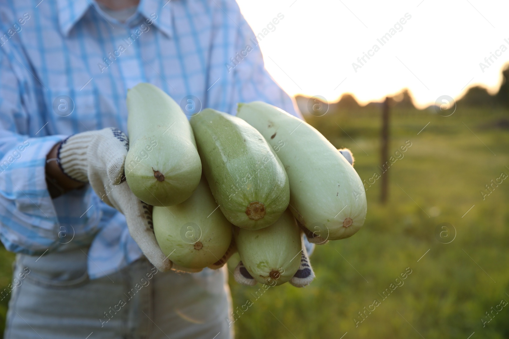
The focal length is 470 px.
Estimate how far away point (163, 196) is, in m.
0.48
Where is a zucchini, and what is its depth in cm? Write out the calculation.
Location: (311, 173)
Opposite edges: (261, 101), (353, 233)
Apparent size = √((353 − 261)² + (233 − 101)²) = 161 px
Physical size ≈ 17.7 cm
Distance from the camera = focal length × physical size / apparent size = 470 × 17.7 / 161 = 51.7 cm
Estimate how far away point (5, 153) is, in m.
0.62
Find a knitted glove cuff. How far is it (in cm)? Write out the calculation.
Location: (75, 156)
Opposite edges: (73, 179), (77, 133)
Apparent size = √((77 − 73)² + (179 − 133)²) = 46 px
Physical size ≈ 5.7 cm
Distance from the camera = focal length × physical size / apparent size = 470 × 5.7 / 46 = 58.2 cm
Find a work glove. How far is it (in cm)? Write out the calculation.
Location: (111, 183)
Opposite edges: (78, 133), (168, 270)
Apparent size = √((168 − 78)² + (270 − 133)²) = 164 px
Physical size ≈ 19.3 cm
Distance from the camera = focal length × physical size / apparent size = 470 × 19.3 / 164 = 55.3 cm
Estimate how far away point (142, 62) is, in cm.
77.5
